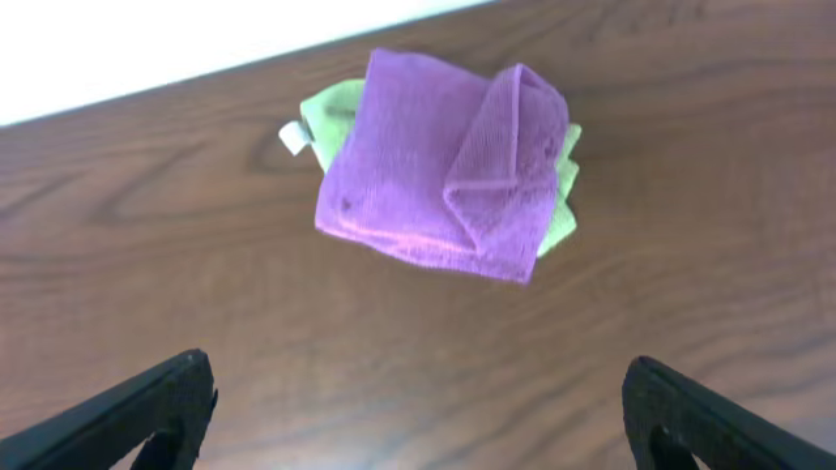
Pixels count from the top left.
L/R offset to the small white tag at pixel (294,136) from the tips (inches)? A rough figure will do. For the small white tag at pixel (294,136): 4 inches to the left.
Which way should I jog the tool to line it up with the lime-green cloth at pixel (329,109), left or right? Looks like left.
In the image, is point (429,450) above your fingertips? No.
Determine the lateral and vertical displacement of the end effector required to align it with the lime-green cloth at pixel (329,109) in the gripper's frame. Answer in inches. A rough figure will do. The alignment correction needed for the lime-green cloth at pixel (329,109) in the gripper's frame is 3 inches to the left and 1 inch up.
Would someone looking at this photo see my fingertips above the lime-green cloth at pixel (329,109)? No.
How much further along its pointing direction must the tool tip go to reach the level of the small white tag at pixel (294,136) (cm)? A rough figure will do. About 25 centimeters along the axis.
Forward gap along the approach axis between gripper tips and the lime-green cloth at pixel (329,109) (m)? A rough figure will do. It's 0.26 meters.
